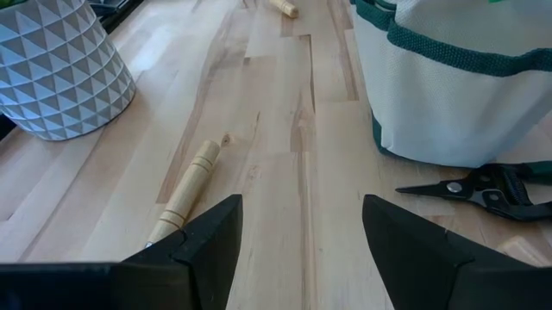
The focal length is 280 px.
(1) Compute the lateral displacement of the wooden handle at 173,218 from the center of the fingertips.
Solution: 8.4 centimetres to the left
(2) in gripper frame, up/down to the white patterned plant pot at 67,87?
Solution: 2.8 centimetres up
(3) Left or right: which way must the jaws travel to line up with the white patterned plant pot?
Solution: Left
(4) Tell me whether the wooden handle at 173,218 is above or below the gripper axis in the wrist view, and how far.
Solution: 5.2 centimetres down
